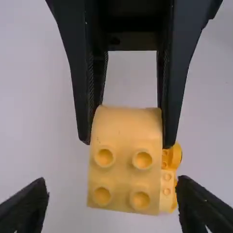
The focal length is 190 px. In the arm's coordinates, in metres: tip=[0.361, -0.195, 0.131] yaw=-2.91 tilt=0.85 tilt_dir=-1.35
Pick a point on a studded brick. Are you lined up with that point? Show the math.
Studded brick: at (123, 177)
Spot straight below the gripper: (112, 186)
Offset right in the image ≈ 0.004 m
Offset up in the image ≈ 0.003 m
Image right, in the arm's axes = (cos(yaw), sin(yaw)) = (cos(-2.91), sin(-2.91)) = (-0.973, -0.230)
Image up, in the arm's axes = (-sin(yaw), cos(yaw)) = (0.230, -0.973)
Move = offset right · image right + offset up · image up = 0.004 · (-0.973, -0.230) + 0.003 · (0.230, -0.973) = (-0.003, -0.004) m
New position = tip + move = (0.361, -0.195) + (-0.003, -0.004) = (0.358, -0.199) m
Distance to move = √((-0.003)² + (-0.004)²) = 0.005 m
Lined up (within 0.02 m)? 0.005 < 0.02, so yes
